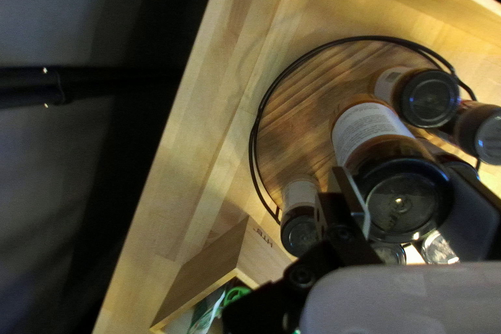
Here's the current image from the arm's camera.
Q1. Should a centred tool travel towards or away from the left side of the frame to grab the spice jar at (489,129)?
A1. away from

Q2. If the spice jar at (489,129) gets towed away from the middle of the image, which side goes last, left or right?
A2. left

